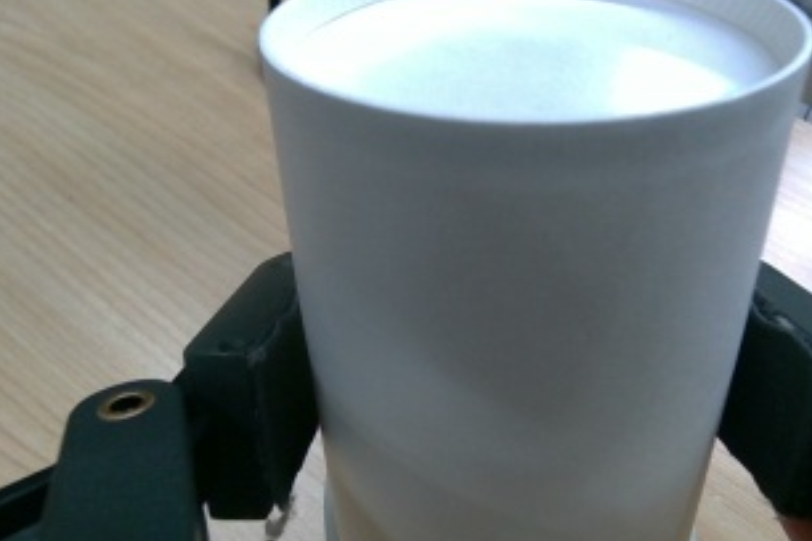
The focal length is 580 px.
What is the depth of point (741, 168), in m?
0.050
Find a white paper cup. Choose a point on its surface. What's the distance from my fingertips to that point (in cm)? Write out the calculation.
Where the fingertips would meet: at (505, 287), depth ≈ 11.2 cm
White paper cup: at (550, 420), depth ≈ 5.8 cm
Forward = object depth - fingertip depth = 5.8 - 11.2 = -5.4 cm
Right of the fingertips ≈ 0.0 cm
Down from the fingertips ≈ 1.0 cm
Total distance = sqrt(forward^2 + right^2 + down^2) = sqrt((-5.4)^2 + 0.0^2 + 1.0^2) = 5.5 cm
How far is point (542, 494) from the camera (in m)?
0.063
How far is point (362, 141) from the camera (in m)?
0.048
